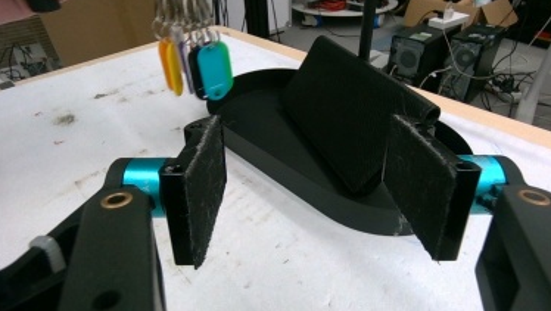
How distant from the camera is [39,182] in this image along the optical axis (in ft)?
1.04

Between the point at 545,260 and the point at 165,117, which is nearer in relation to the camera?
the point at 545,260

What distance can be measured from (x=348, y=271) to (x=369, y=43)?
221mm

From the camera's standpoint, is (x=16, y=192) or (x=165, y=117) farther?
(x=165, y=117)

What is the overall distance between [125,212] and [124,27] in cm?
199.3

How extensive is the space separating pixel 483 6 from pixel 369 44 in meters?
2.31

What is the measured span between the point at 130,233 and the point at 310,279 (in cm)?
18.2

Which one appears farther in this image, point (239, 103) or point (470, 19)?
point (470, 19)

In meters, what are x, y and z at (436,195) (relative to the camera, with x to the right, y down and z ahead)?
(0.039, 0.010, 0.077)

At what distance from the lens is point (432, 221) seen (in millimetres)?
80

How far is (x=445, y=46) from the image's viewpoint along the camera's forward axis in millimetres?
1525

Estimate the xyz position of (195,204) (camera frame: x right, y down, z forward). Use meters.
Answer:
(-0.019, 0.012, 0.077)

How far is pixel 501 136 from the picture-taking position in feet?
1.11

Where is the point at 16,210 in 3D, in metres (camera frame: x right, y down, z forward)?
(-0.232, 0.049, 0.289)

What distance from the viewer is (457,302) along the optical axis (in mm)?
201

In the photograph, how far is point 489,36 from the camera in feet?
4.83

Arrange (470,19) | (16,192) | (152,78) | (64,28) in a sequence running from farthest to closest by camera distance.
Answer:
(470,19) → (64,28) → (152,78) → (16,192)

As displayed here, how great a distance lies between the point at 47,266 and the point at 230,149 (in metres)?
0.28

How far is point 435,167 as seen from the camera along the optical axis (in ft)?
0.25

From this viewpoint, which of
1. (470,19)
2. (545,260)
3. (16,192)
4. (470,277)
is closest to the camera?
(545,260)

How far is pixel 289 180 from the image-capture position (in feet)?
0.92

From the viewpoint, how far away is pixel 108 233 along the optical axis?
0.195 feet

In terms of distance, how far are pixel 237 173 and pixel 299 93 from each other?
0.12 meters
